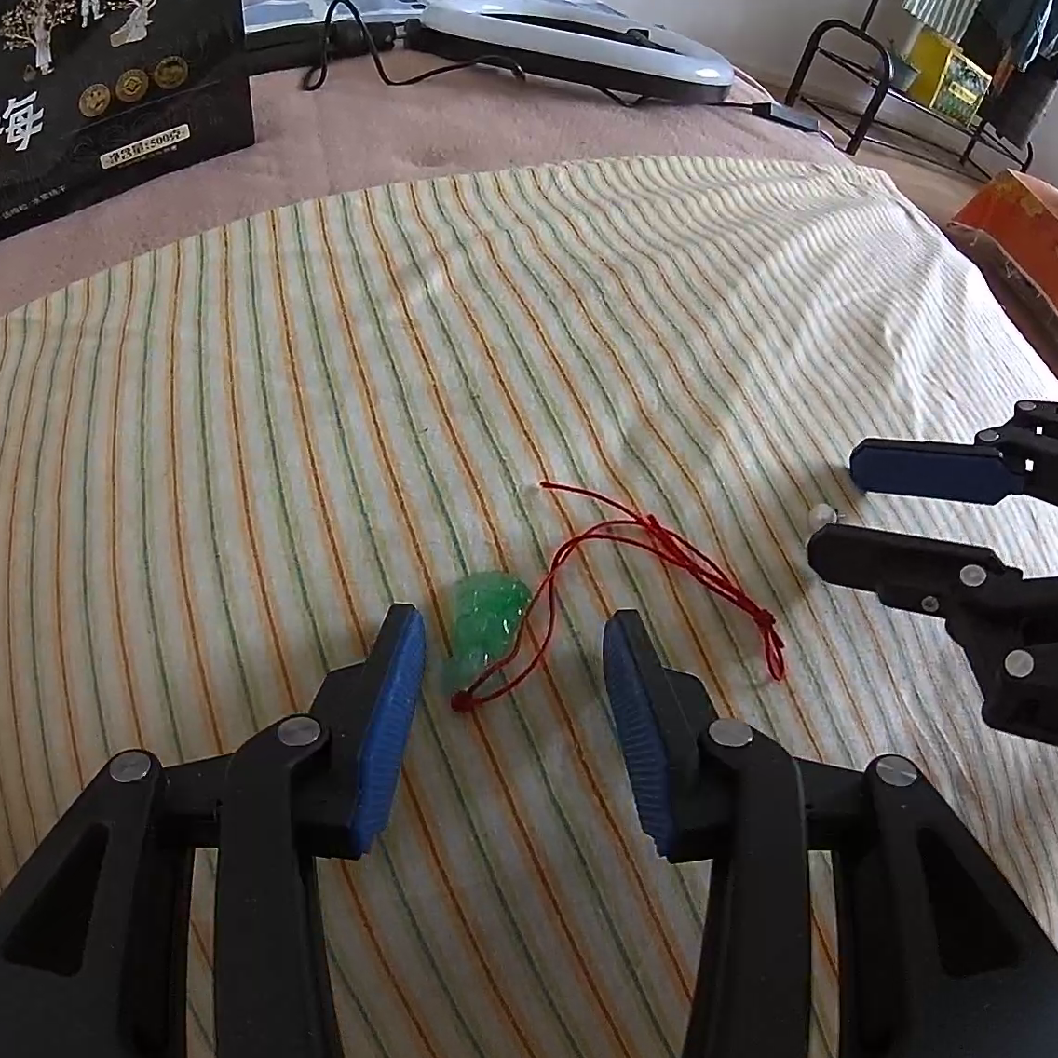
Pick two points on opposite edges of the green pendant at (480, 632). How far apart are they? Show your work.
True size ≈ 1.5 cm
Opposite edges: (449, 630), (515, 636)
Apparent size = √((515 − 449)² + (636 − 630)²) = 66 px
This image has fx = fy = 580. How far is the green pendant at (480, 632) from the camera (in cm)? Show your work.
Distance = focal length × true size ÷ apparent size = 580 × 1.5 ÷ 66 = 13.2 cm
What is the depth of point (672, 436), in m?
0.165
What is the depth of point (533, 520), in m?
0.144
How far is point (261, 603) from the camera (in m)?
0.122
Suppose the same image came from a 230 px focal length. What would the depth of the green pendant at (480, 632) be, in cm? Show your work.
Distance = focal length × true size ÷ apparent size = 230 × 1.5 ÷ 66 = 5.2 cm
